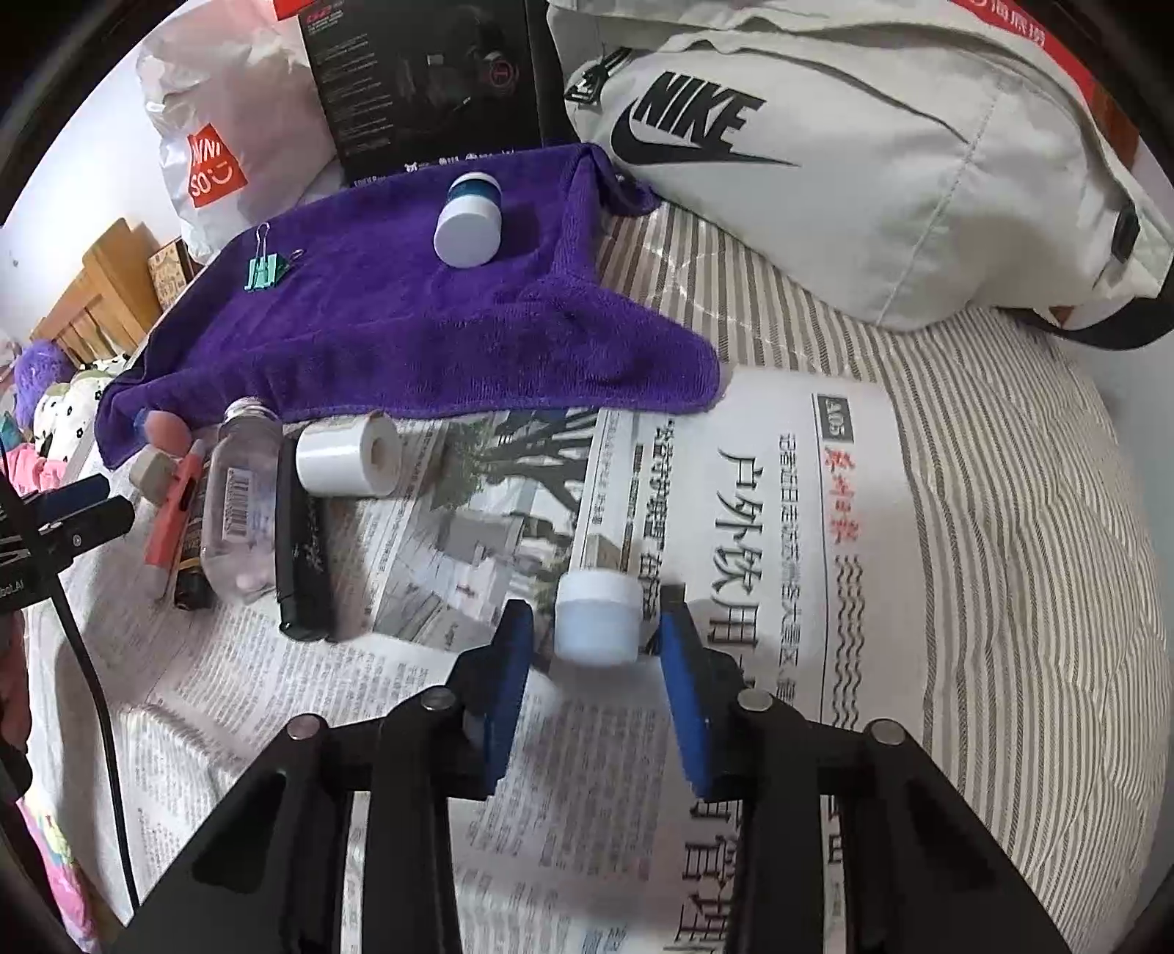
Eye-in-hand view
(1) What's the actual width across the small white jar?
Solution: The width of the small white jar is 22 mm.
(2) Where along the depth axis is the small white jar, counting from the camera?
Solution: The range from the camera to the small white jar is 104 mm.
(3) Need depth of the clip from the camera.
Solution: As far as I can tell, the clip is 242 mm from the camera.
